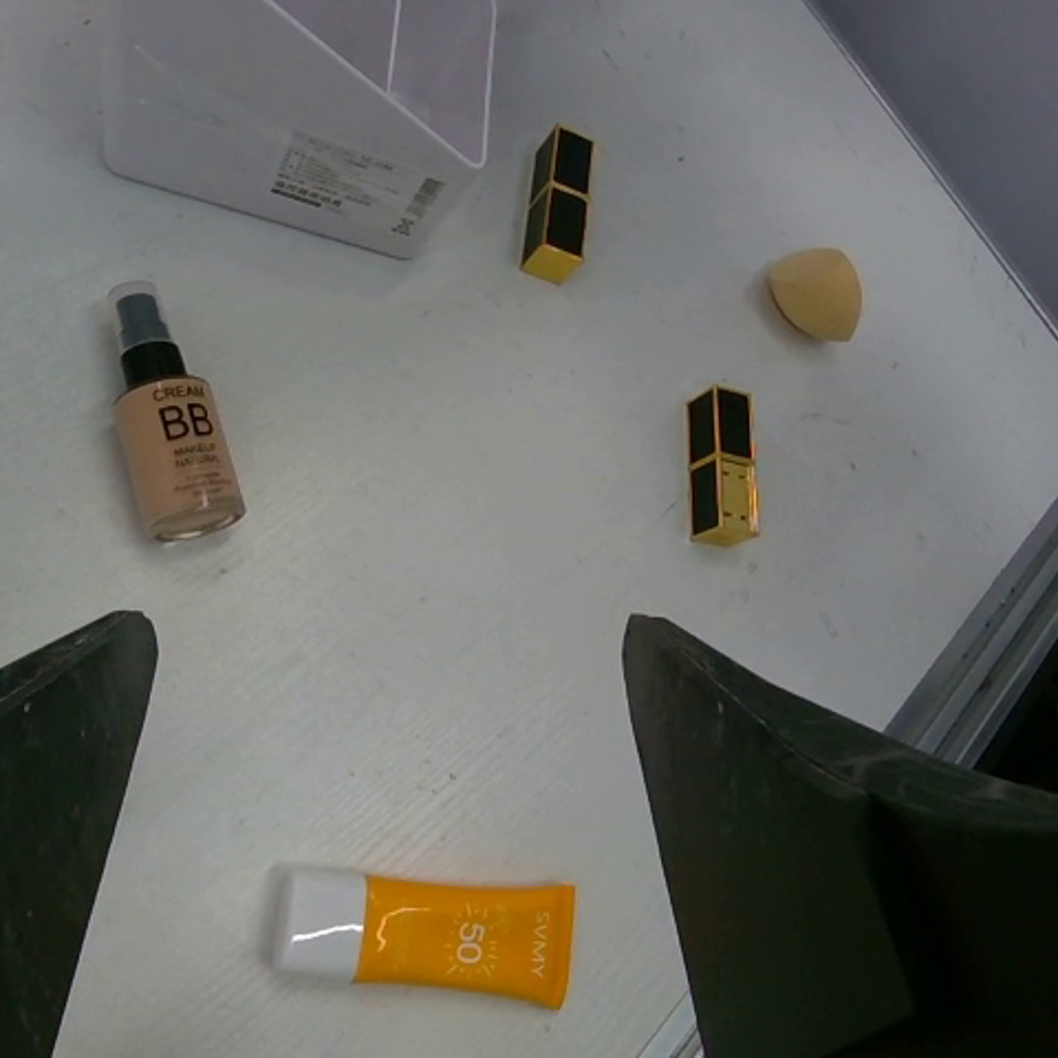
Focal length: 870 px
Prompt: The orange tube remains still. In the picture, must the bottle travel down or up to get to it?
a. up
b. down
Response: b

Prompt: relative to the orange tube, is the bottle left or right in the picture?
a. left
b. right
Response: a

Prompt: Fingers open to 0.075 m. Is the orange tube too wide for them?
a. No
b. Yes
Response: a

